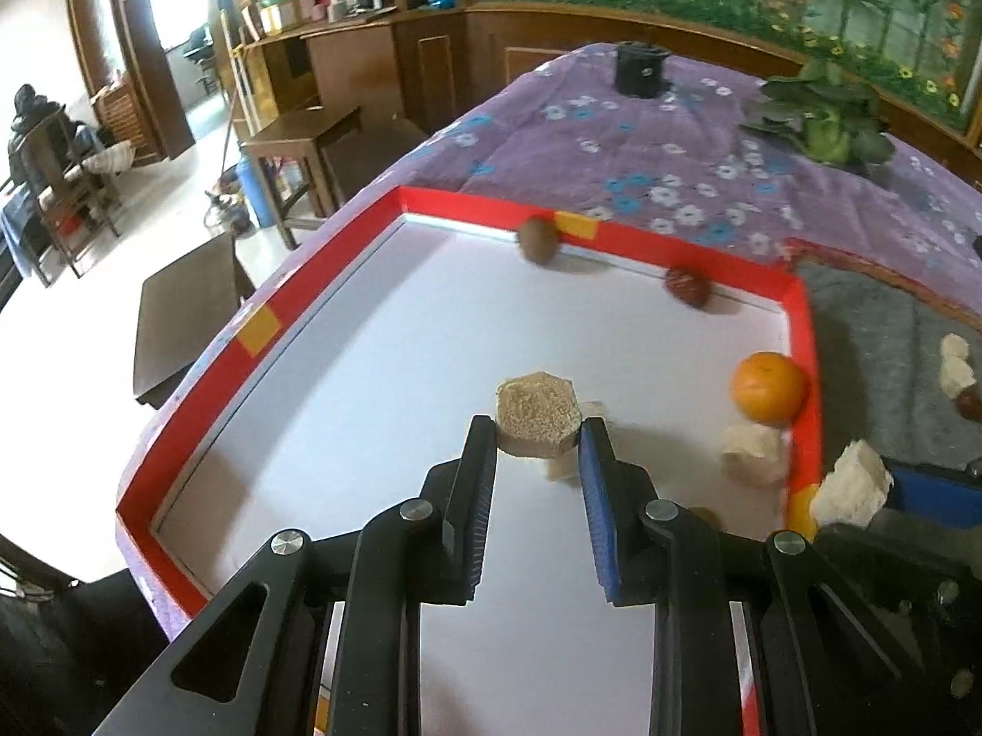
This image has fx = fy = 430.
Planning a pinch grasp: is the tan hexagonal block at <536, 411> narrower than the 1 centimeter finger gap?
no

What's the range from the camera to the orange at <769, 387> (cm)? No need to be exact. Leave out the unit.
16

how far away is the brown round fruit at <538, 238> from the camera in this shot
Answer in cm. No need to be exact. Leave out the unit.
23

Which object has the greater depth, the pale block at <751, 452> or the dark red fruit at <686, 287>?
dark red fruit

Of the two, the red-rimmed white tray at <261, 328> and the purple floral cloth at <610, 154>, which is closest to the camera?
red-rimmed white tray

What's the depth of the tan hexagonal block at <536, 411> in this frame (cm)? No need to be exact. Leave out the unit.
12

